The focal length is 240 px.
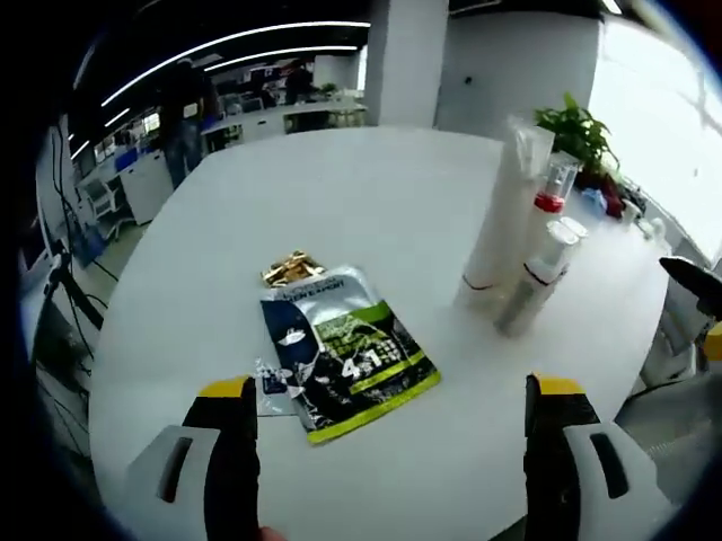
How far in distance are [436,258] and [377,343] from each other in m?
0.141

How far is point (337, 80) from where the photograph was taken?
3.570 meters

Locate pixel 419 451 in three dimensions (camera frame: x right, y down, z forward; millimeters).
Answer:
(25, 128, 141)

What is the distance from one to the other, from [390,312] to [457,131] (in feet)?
10.646

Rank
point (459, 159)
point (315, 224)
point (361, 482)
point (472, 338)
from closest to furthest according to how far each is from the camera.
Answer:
1. point (361, 482)
2. point (472, 338)
3. point (315, 224)
4. point (459, 159)

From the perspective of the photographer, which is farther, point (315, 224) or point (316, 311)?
point (315, 224)

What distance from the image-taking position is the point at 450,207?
1.295 feet

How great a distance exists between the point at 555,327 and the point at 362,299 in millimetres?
227

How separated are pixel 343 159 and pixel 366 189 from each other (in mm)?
201

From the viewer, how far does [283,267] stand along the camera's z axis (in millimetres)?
262

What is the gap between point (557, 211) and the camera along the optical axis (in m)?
0.170

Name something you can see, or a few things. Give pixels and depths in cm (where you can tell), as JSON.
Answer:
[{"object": "red pump", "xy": [552, 186], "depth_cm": 16.2}, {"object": "potted plant", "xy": [575, 130]}, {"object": "tall white tube", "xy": [502, 220], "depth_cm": 16.4}, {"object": "white round table", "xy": [339, 192], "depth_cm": 40.9}, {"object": "small flat sachet", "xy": [271, 383], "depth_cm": 16.8}, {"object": "small gold packet", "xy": [291, 268], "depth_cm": 26.2}]

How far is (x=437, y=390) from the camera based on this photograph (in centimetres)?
17.7

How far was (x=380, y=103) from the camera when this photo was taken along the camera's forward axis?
2056 mm

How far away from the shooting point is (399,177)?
47.7cm

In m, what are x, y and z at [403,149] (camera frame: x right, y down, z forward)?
(0.056, -0.391, 0.653)

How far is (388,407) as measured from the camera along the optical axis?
0.165 m
